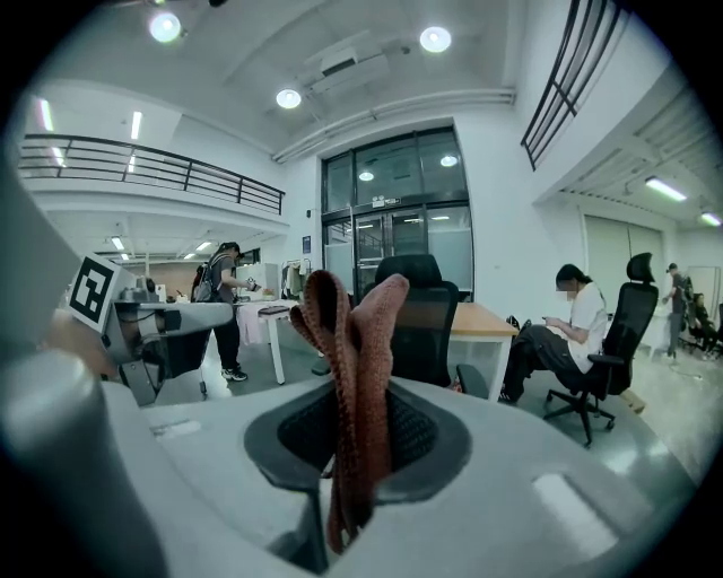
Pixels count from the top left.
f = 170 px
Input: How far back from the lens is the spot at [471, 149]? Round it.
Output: 235 cm
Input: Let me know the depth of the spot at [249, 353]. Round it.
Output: 208 cm
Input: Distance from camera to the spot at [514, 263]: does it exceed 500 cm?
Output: no
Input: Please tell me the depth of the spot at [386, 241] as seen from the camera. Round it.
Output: 351 cm
